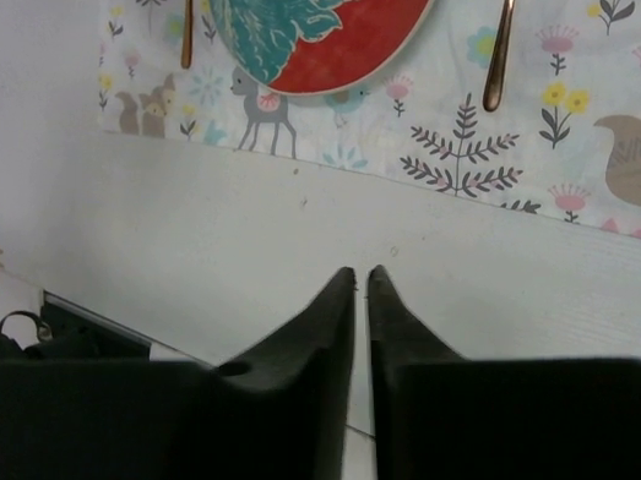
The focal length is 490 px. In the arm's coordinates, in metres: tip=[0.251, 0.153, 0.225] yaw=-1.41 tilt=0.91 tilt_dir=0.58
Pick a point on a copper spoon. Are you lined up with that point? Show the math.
Copper spoon: pixel (494, 86)
Going straight down, the gripper lands at: (514, 220)
Error right in the image: about -0.012 m
Error up in the image: about 0.090 m
Image right, in the arm's axes = (cos(yaw), sin(yaw)) = (cos(-1.41), sin(-1.41)) = (0.160, -0.987)
Image up, in the arm's axes = (-sin(yaw), cos(yaw)) = (0.987, 0.160)
Move = error right * image right + error up * image up = -0.012 * (0.160, -0.987) + 0.090 * (0.987, 0.160) = (0.087, 0.026) m
Goal = tip + move = (0.251, 0.153) + (0.087, 0.026) = (0.338, 0.179) m
Distance to move = sqrt(0.087^2 + 0.026^2) = 0.091 m
Lined up (within 0.02 m)? 0.091 >= 0.02, so no
